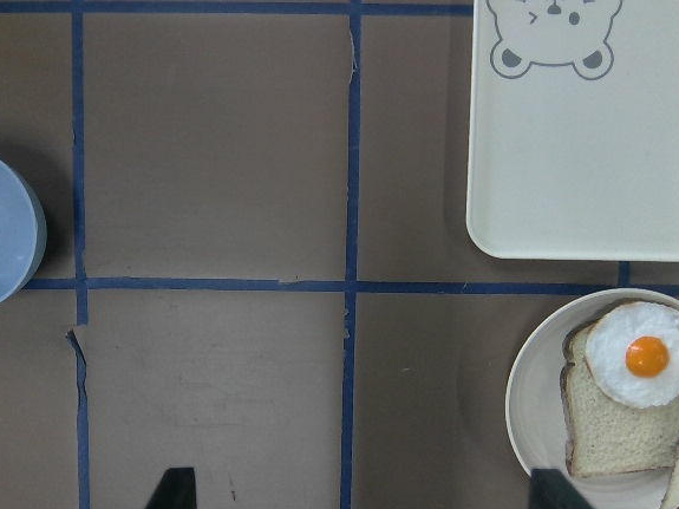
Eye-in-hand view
Depth estimate for the plate at pixel <534, 413>, please. -> 48.6 centimeters.
Does the end effector need a leftward or rightward shift to align with the plate at pixel <534, 413>? -> Right.
lateral delta fingertips to the bread at pixel <615, 437> -> Right 24.3 centimeters.
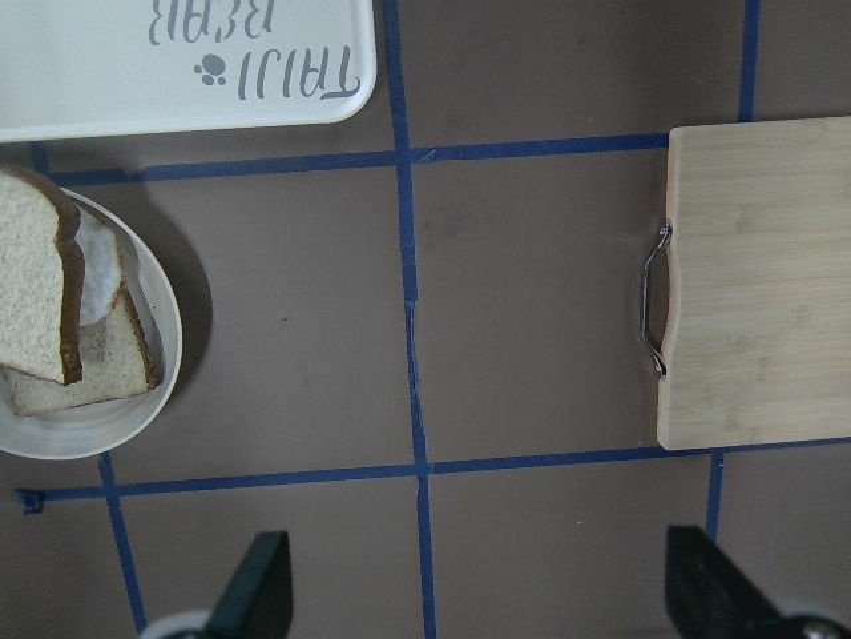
Depth estimate for the bread at pixel <43, 265>, please. -> 38.2 centimeters.
Does the end effector need a leftward or rightward shift to align with the plate at pixel <84, 431>? -> Left.
lateral delta fingertips to the bread at pixel <43, 265> -> Left 25.1 centimeters.
